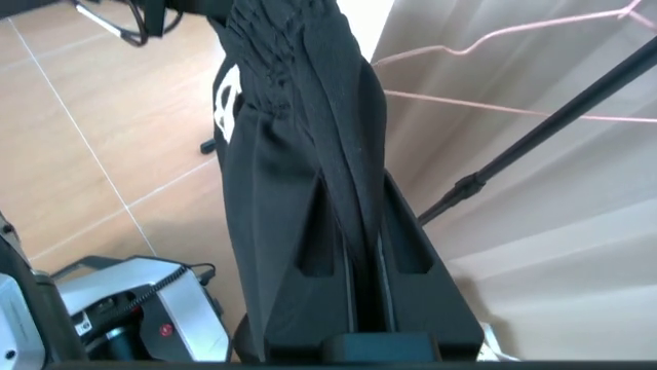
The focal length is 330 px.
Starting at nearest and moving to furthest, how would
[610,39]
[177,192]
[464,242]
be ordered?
[610,39] < [464,242] < [177,192]

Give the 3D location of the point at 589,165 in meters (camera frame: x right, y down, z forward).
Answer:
(0.520, -0.040, 0.638)

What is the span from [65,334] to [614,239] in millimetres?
934

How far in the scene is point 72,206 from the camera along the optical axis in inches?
46.91

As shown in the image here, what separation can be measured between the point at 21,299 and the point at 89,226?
39.32 inches

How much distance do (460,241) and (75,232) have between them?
134.3 cm

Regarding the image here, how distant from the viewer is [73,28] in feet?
4.905

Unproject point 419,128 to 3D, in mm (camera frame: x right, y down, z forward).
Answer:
(270, -165, 951)

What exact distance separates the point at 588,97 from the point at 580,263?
1.997 feet

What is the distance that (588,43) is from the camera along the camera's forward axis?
51.7 cm

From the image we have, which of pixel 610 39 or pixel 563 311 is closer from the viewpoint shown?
pixel 610 39

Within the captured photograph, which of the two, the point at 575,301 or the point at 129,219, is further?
the point at 129,219

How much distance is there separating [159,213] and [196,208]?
0.134 metres

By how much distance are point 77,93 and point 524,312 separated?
6.105ft

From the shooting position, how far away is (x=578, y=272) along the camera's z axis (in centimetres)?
77.2

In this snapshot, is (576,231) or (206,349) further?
(206,349)

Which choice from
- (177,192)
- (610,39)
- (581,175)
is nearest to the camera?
(610,39)

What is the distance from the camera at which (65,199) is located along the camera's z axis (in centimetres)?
119.4

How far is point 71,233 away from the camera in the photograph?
115.4cm

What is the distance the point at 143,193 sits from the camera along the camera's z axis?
126.5cm

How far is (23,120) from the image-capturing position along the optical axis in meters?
1.277

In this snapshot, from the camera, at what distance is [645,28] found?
1.471ft

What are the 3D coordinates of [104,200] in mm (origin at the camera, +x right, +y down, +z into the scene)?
(-827, 54, 1221)
